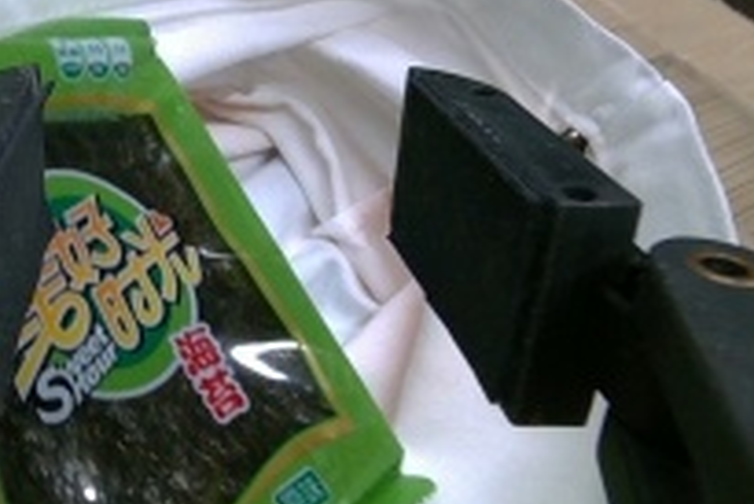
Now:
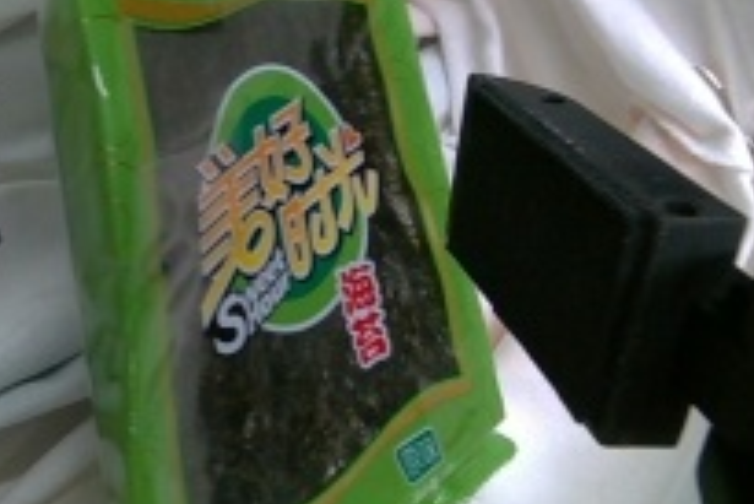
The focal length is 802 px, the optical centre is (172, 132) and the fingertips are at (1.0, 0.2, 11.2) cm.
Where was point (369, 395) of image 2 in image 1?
[232, 447]
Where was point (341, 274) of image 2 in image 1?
[175, 340]
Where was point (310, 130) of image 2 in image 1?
[112, 220]
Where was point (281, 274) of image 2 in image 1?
[105, 346]
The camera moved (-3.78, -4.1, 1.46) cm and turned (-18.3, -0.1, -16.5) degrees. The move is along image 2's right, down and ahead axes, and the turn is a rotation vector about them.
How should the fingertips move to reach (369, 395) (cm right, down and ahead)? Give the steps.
Match in image 1: (232, 447)
Lens distortion: small
Corrected for the turn = (232, 447) rotated by (18.3, 0.1, 16.5) degrees = (179, 183)
Disparity in y = 183 - 395 = -212 px
Pixels from centre = 183 - 132 = 51 px
Depth = (focal length * move down - pixels from centre * move ahead) / disparity = (802 * (-4.1) - 51 * 1.46) / (-212) = (-3288.2 - 74.46) / (-212) = -3362.66 / (-212) = 15.9 cm
Right of the camera = (x - centre x) * depth / focal length = (369 - 172) * 15.9 / 802 = 3.9 cm
Down from the camera = (y - centre y) * depth / focal length = (395 - 132) * 15.9 / 802 = 5.2 cm
Offset = (right, down, depth) - fingertips = (3.9, 5.2, 15.9) - (1.0, 0.2, 11.2) = (2.9, 5.0, 4.7) cm
Would the fingertips close on that exact spot? no
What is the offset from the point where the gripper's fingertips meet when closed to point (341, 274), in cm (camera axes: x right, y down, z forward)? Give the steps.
Match in image 1: (175, 340)
Lens distortion: small
Corrected for the turn = (175, 340) rotated by (18.3, 0.1, 16.5) degrees = (155, 75)
Disparity in y = 75 - 274 = -199 px
Pixels from centre = 75 - 132 = -57 px
Depth = (focal length * move down - pixels from centre * move ahead) / disparity = (802 * (-4.1) - (-57) * 1.46) / (-199) = (-3288.2 - (-83.22)) / (-199) = -3204.98 / (-199) = 16.1 cm
Right of the camera = (x - centre x) * depth / focal length = (341 - 172) * 16.1 / 802 = 3.4 cm
Down from the camera = (y - centre y) * depth / focal length = (274 - 132) * 16.1 / 802 = 2.9 cm
Offset = (right, down, depth) - fingertips = (3.4, 2.9, 16.1) - (1.0, 0.2, 11.2) = (2.4, 2.7, 4.9) cm
Would the fingertips close on that exact spot? no
